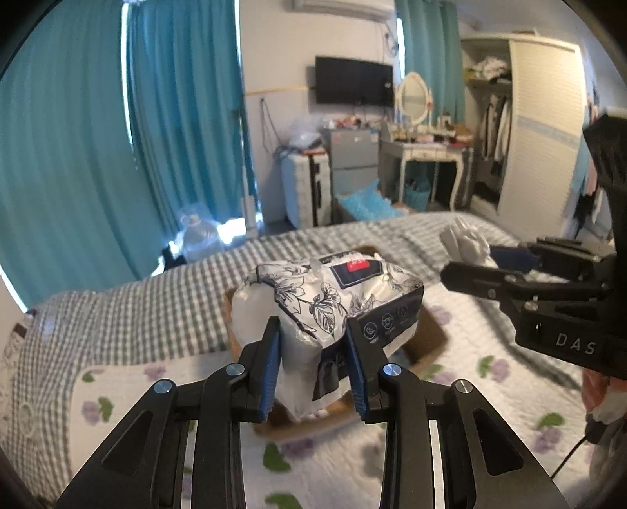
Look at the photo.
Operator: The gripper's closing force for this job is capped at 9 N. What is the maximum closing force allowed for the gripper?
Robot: The gripper's closing force must not exceed 9 N.
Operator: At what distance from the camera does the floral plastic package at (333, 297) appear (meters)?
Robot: 0.12 metres
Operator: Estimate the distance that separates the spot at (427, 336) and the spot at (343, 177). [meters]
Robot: 1.60 metres
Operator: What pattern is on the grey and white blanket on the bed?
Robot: It has a checked pattern.
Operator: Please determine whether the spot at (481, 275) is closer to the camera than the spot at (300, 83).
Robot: yes
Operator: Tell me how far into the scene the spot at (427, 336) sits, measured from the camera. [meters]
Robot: 0.25 metres
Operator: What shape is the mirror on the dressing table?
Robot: Oval
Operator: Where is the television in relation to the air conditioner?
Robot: The television is mounted on the wall below the air conditioner.
